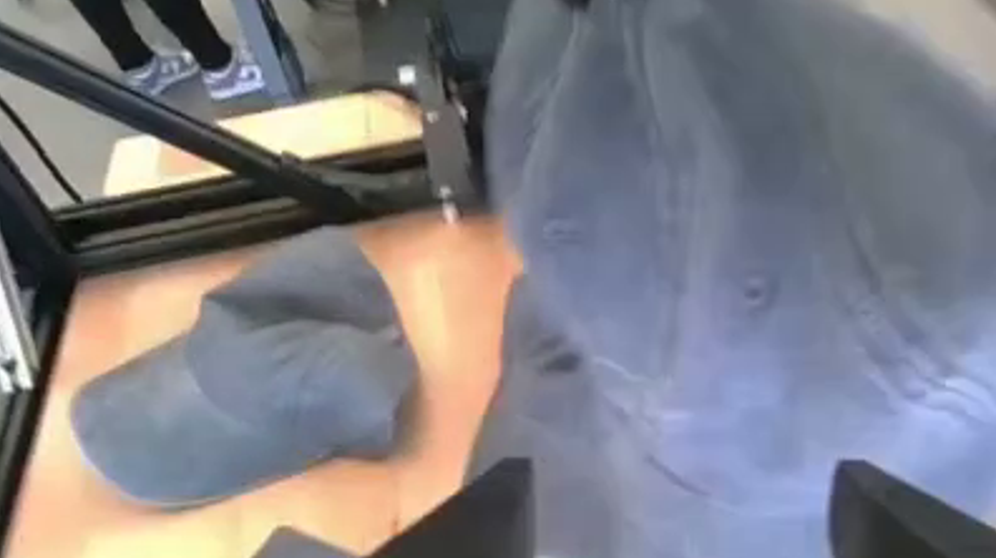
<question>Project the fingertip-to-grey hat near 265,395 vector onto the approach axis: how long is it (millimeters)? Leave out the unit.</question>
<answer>354</answer>
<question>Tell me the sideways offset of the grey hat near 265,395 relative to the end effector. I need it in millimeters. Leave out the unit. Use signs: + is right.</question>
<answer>-212</answer>
